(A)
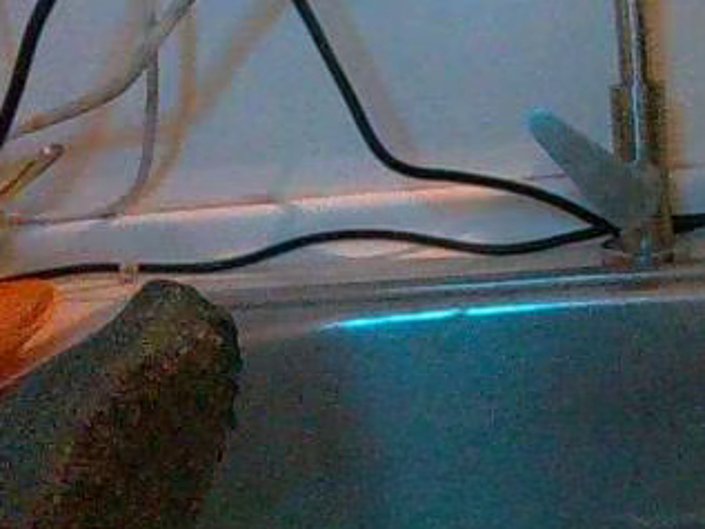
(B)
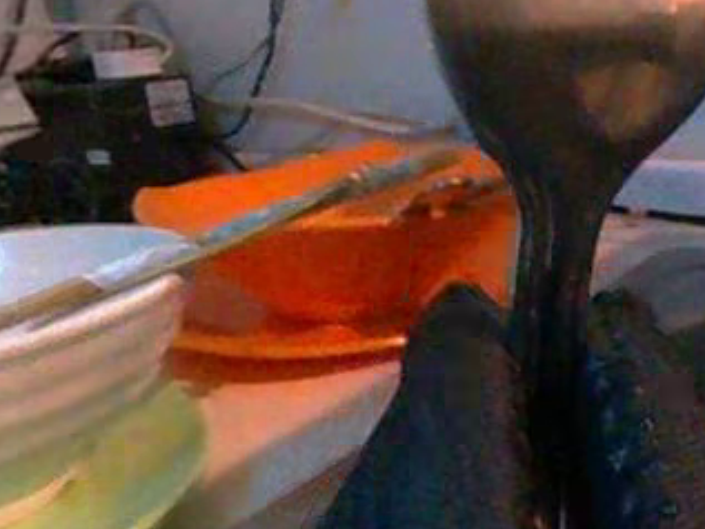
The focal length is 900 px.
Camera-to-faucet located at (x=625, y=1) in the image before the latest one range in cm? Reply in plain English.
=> I'd say 39.0 cm.
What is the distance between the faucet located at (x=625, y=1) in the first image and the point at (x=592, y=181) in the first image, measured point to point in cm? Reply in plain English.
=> Approximately 8.5 cm.
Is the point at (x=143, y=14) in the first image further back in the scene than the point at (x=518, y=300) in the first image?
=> yes
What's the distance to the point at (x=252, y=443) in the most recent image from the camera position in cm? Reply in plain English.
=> That's 31.2 cm.
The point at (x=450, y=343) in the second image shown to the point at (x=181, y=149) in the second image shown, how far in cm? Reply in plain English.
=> Approximately 66.3 cm.
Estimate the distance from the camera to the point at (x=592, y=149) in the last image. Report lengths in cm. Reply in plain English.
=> 9.4 cm.
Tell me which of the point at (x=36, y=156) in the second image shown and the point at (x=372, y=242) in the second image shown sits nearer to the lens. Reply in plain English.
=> I'd say the point at (x=372, y=242) in the second image shown.
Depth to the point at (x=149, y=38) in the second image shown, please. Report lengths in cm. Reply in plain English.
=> It's 79.8 cm away.
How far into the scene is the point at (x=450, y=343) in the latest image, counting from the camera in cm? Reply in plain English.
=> Roughly 8.5 cm from the viewpoint.
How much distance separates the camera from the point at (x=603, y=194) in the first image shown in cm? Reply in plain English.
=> It's 38.4 cm away.
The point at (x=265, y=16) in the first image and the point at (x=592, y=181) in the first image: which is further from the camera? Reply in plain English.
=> It's the point at (x=265, y=16) in the first image.
